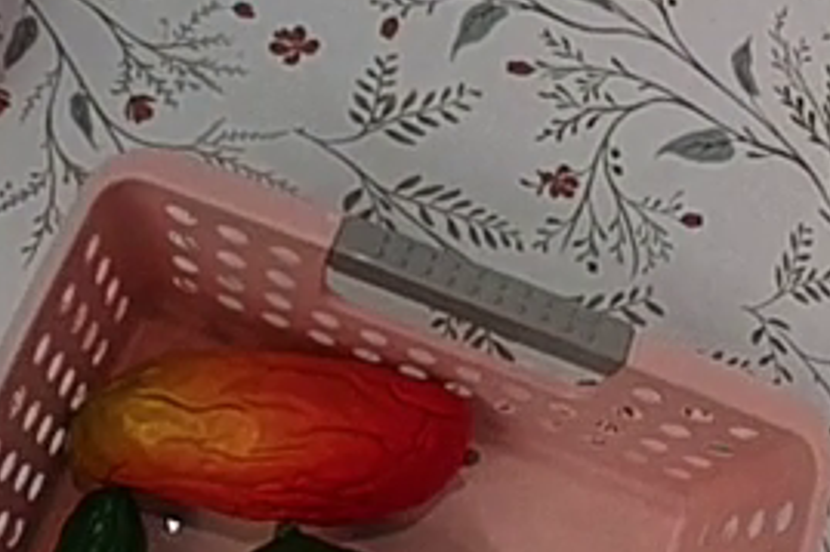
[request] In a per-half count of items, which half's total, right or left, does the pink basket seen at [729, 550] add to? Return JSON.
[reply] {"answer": "right"}
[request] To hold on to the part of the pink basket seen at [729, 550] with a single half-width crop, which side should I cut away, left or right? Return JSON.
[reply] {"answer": "left"}
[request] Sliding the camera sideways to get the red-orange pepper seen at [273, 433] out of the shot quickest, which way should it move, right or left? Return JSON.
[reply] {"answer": "right"}
